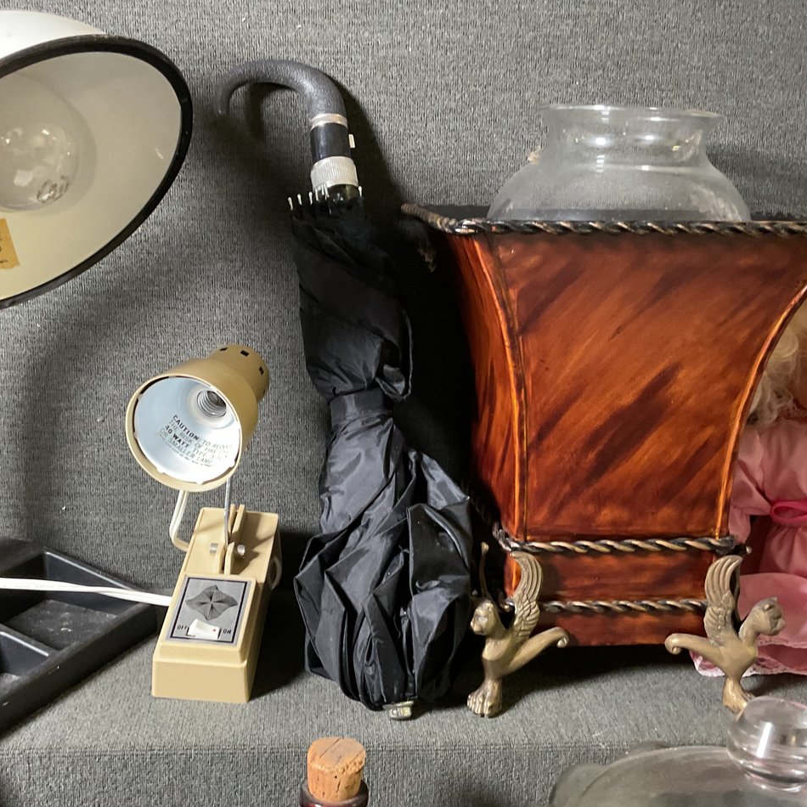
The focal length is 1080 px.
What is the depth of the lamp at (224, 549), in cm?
64.5
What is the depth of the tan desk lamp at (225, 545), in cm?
64.5
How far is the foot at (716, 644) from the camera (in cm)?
59.6
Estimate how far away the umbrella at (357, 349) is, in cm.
61.1
